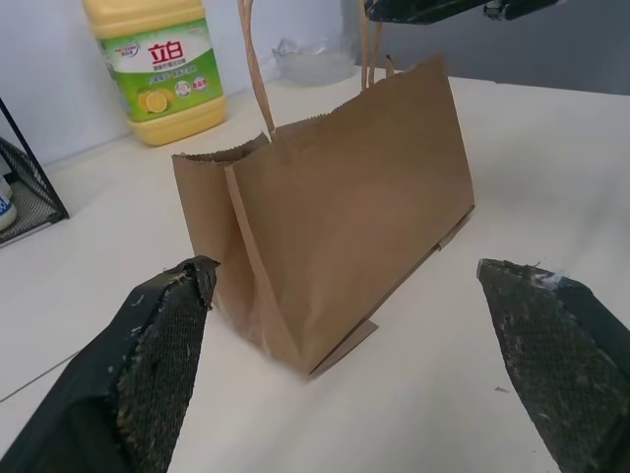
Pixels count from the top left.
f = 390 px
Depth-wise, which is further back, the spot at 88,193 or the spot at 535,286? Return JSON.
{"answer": "spot at 88,193"}

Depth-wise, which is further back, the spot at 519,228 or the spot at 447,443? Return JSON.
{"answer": "spot at 519,228"}

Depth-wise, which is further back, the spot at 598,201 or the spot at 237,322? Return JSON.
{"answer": "spot at 598,201"}

